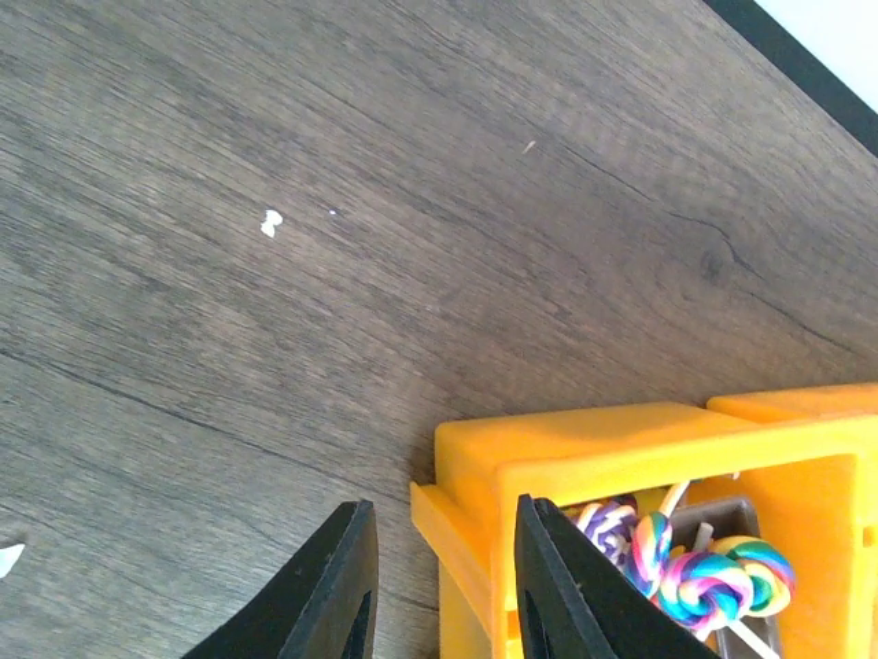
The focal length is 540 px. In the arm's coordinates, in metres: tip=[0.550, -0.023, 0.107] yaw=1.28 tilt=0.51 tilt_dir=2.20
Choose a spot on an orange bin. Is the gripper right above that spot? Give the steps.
Orange bin: pixel (810, 470)
Going straight down, the gripper lands at: (359, 427)
Error right in the image ~ 0.145 m
Error up in the image ~ -0.015 m
Image right, in the arm's axes = (cos(yaw), sin(yaw)) = (cos(1.28), sin(1.28)) = (0.287, 0.958)
Image up, in the arm's axes = (-sin(yaw), cos(yaw)) = (-0.958, 0.287)
Move = error right * image right + error up * image up = 0.145 * (0.287, 0.958) + (-0.015) * (-0.958, 0.287) = (0.056, 0.135) m
New position = tip + move = (0.550, -0.023) + (0.056, 0.135) = (0.606, 0.112) m
Length of the move = sqrt(0.056**2 + 0.135**2) = 0.146 m
Lined up (within 0.02 m)? 0.146 >= 0.02, so no
